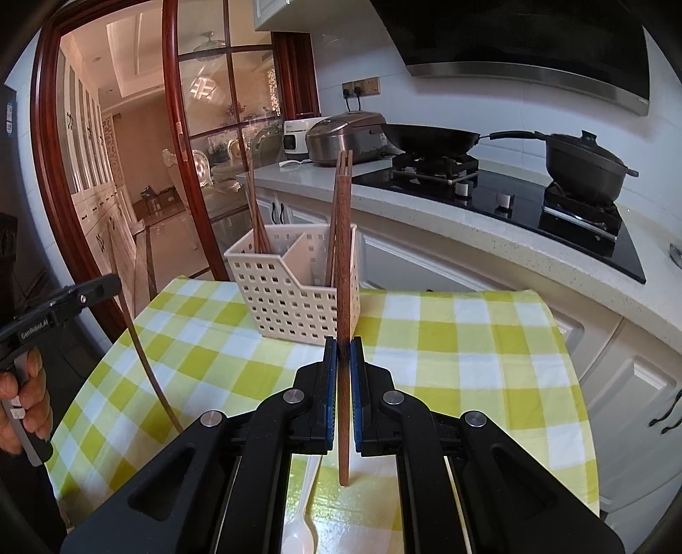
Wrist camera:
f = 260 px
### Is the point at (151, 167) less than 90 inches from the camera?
No

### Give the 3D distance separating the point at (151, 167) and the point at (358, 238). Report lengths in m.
5.809 metres

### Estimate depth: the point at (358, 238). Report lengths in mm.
730 millimetres

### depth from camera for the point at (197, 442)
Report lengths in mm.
54 millimetres

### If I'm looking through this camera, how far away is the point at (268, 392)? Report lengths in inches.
11.8 inches

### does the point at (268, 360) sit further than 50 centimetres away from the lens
No

